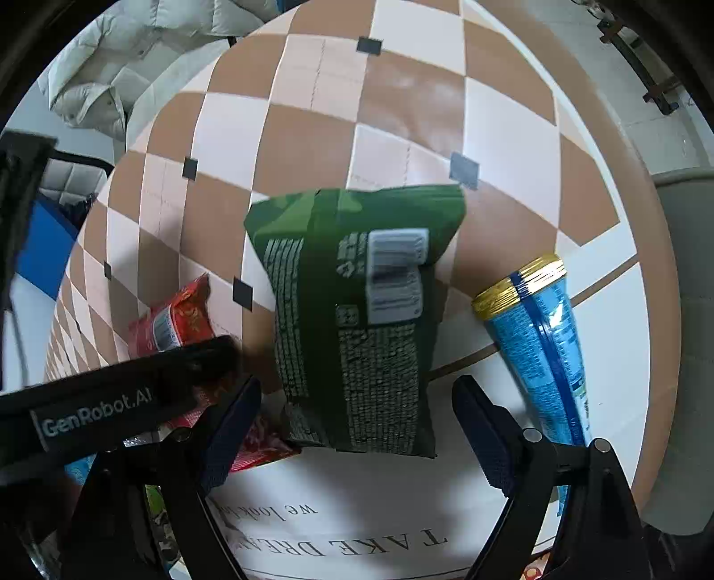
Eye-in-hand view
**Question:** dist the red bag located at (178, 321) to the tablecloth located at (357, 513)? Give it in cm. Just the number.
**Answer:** 16.7

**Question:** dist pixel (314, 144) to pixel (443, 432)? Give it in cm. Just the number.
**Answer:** 15.1

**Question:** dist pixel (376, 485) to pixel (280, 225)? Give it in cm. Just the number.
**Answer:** 15.3

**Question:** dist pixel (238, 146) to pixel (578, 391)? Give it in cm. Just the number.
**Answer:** 19.9

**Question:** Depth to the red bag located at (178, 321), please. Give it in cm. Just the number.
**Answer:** 11.9

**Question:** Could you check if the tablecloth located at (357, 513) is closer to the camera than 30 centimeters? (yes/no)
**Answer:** yes

